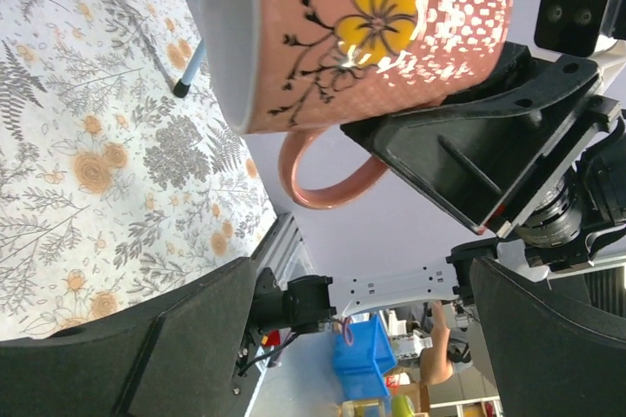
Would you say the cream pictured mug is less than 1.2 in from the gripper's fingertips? no
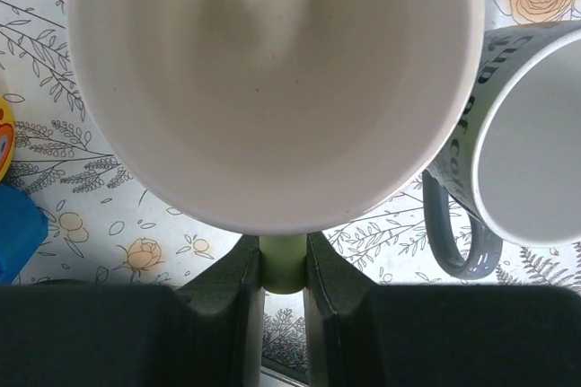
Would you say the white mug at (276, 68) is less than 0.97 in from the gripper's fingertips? no
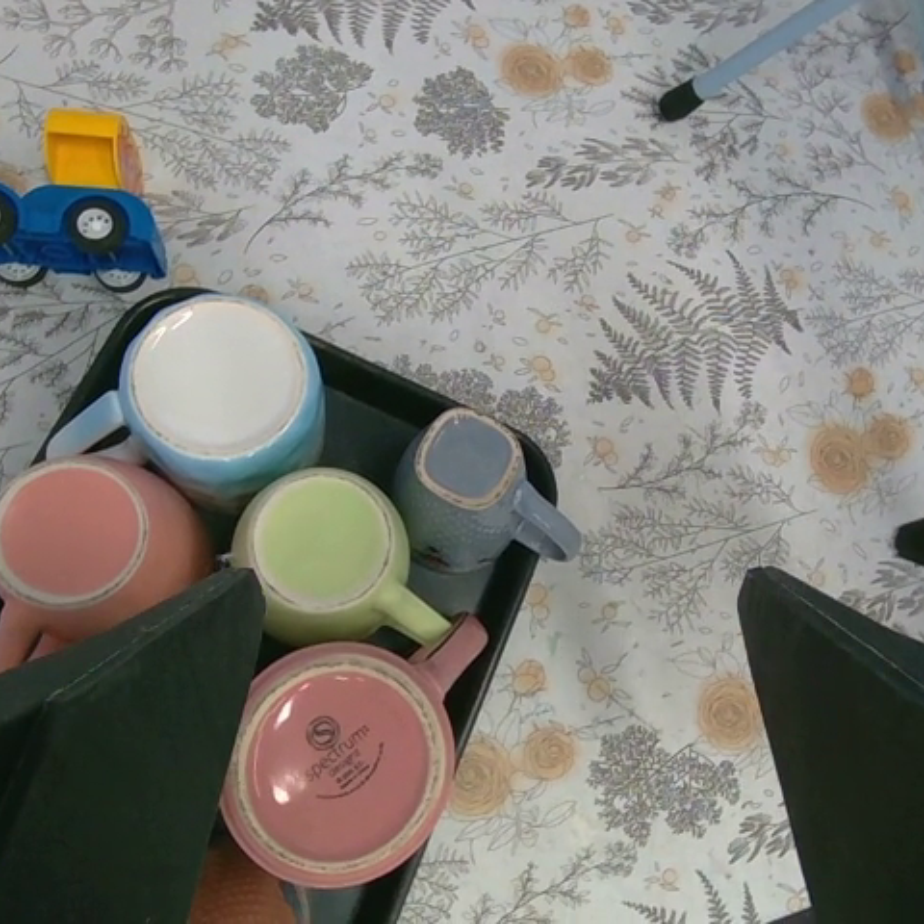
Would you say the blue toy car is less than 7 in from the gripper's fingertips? no
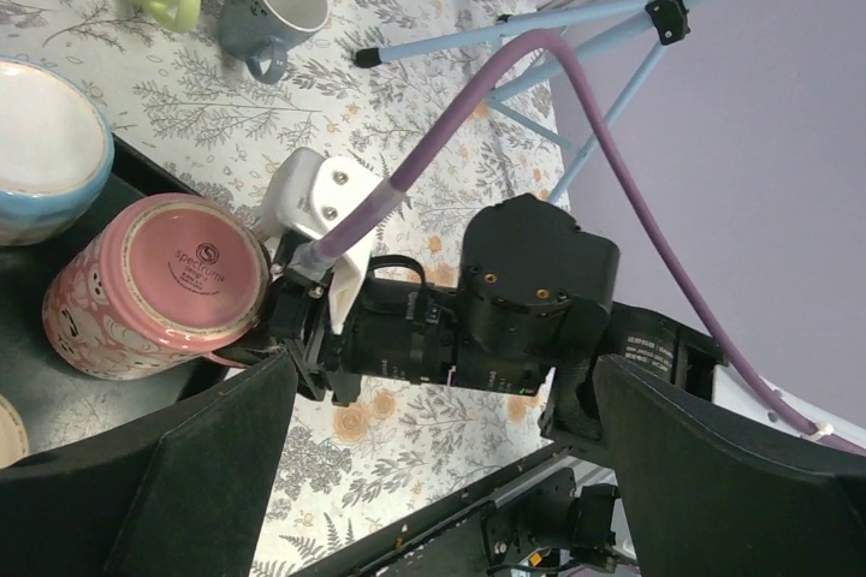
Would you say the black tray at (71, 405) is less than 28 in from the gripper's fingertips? yes
